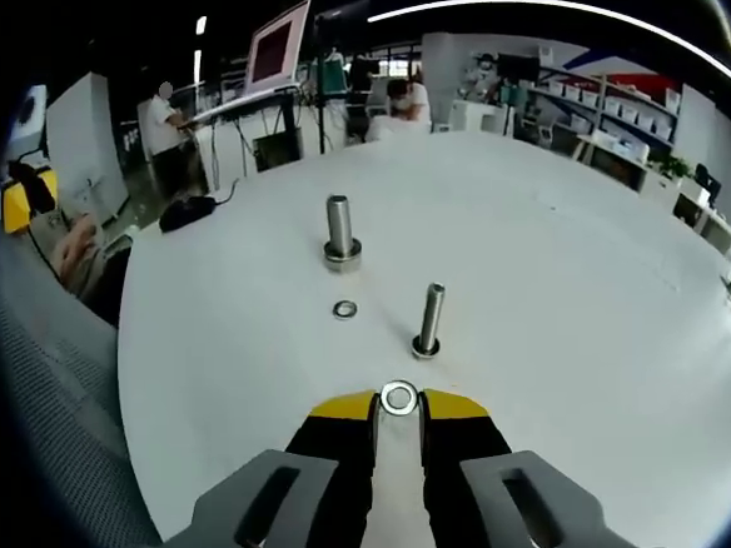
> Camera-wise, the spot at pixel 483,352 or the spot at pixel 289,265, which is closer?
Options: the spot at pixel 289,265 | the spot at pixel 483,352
the spot at pixel 483,352
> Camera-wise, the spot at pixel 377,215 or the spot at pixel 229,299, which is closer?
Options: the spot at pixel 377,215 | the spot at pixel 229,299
the spot at pixel 229,299
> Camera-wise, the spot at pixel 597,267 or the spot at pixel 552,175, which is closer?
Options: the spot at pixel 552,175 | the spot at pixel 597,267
the spot at pixel 597,267
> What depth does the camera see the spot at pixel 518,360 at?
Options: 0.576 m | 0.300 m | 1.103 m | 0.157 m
0.157 m
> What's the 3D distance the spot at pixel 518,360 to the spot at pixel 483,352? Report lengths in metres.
0.028 m
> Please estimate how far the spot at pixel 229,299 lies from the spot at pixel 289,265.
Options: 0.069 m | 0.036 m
0.069 m
